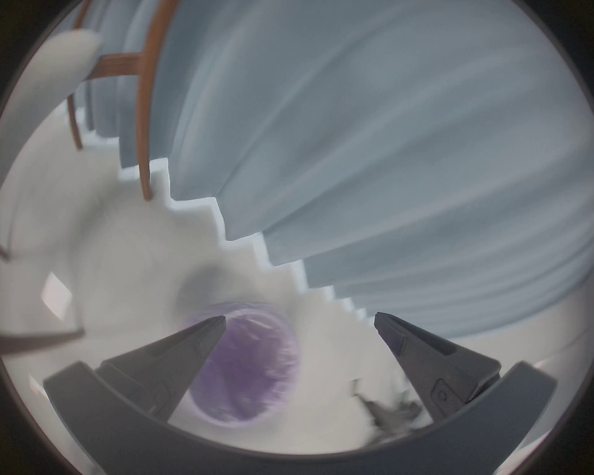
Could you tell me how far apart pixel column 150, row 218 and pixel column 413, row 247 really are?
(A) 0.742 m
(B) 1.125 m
A
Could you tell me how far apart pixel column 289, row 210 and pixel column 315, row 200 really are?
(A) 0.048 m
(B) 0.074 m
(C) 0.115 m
B
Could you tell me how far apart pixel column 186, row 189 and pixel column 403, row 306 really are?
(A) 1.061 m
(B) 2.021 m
A
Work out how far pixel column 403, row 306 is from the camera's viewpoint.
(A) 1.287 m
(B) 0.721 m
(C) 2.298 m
B
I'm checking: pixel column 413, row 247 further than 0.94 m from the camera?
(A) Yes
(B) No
B
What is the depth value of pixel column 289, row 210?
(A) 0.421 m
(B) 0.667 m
A
